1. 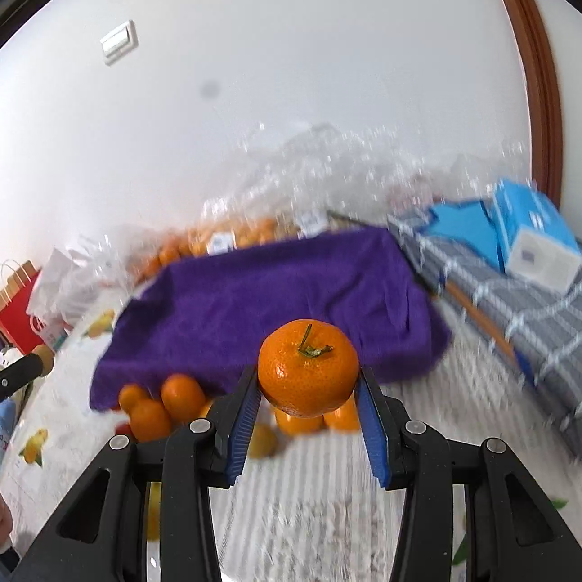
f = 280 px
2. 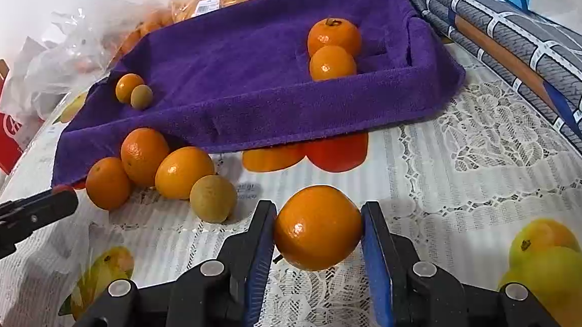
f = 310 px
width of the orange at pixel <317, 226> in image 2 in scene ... 32mm
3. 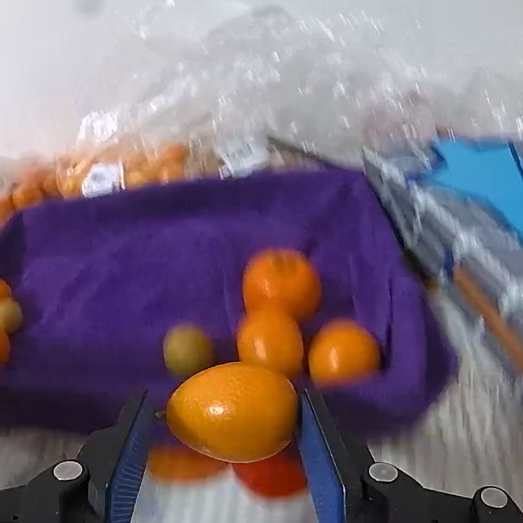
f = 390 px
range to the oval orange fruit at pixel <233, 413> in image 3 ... 103mm
